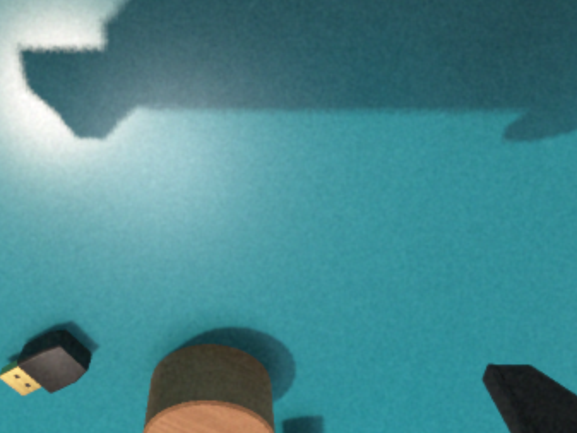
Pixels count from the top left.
Question: How far from the USB stick seen at (x=48, y=363) is the cylinder seen at (x=209, y=415)?
1: 6cm 2: 1cm 3: 3cm 4: 2cm
Answer: 1

Question: How far from the surface at (x=144, y=267) is the surface at (x=505, y=105)?
1: 46cm 2: 11cm 3: 5cm 4: 22cm
Answer: 2

Question: How far from the surface at (x=168, y=41) is the surface at (x=379, y=284)?
1: 9cm 2: 4cm
Answer: 1

Question: How far from the surface at (x=142, y=307) is the surface at (x=360, y=197)?
1: 24cm 2: 13cm 3: 8cm 4: 41cm
Answer: 3

Question: Checking: how far is the USB stick seen at (x=48, y=363) from my camera right now?
1: 33cm 2: 17cm
Answer: 2

